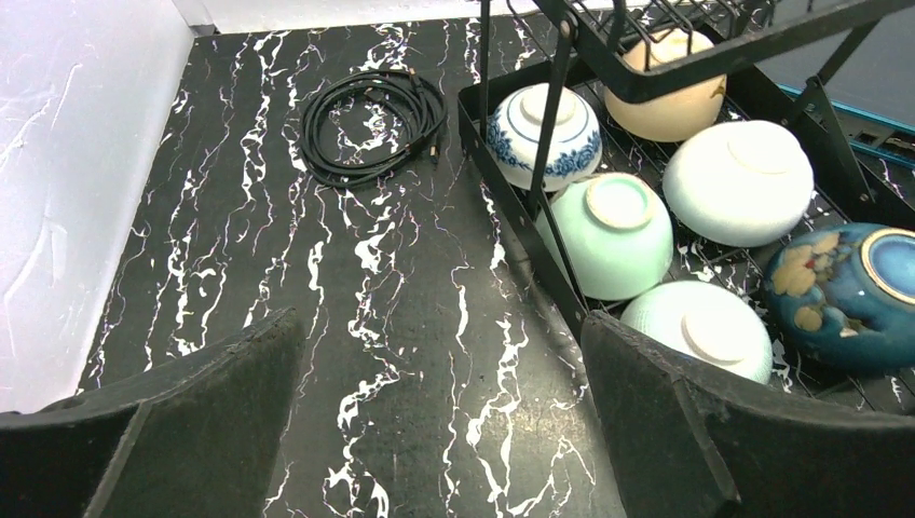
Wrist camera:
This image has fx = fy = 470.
measured fingertip distance to the dark teal bowl at [840, 275] (cm):
32.9
hand lateral shift for the pale green bowl at [611, 215] (cm; count left as positive):
-12.9
the blue-and-white bowl at [516, 121] side relative to gripper (left/right):
right
